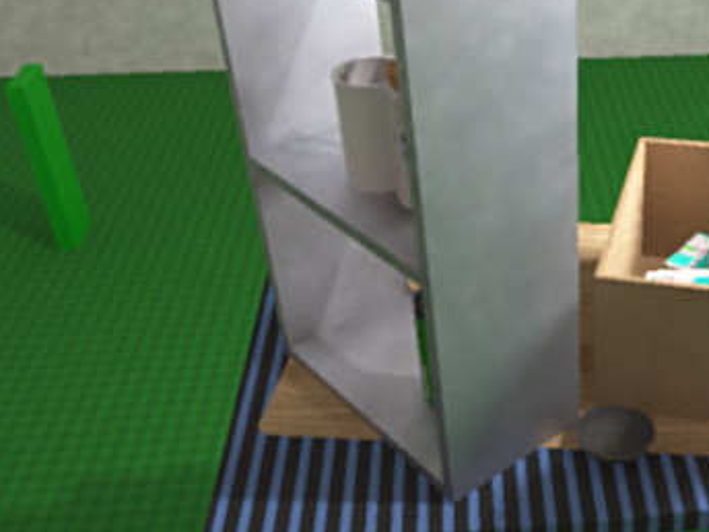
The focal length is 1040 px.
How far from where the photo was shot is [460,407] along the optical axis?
953 millimetres

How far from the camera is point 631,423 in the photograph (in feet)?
3.437

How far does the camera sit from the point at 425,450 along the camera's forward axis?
3.451 ft

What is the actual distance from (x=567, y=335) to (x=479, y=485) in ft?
0.562

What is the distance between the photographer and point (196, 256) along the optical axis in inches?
113.53

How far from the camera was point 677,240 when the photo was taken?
50.06 inches

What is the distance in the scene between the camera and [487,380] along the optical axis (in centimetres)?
95.9

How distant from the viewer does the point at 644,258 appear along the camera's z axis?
4.259 ft

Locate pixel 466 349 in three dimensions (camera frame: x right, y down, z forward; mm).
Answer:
(100, 74, 925)

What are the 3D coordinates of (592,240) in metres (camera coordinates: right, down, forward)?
(0.314, -0.034, 1.354)

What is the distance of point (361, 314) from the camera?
1.259m

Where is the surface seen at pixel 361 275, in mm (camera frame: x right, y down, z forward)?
(10, 11, 1236)

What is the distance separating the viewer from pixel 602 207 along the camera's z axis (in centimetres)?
284.1
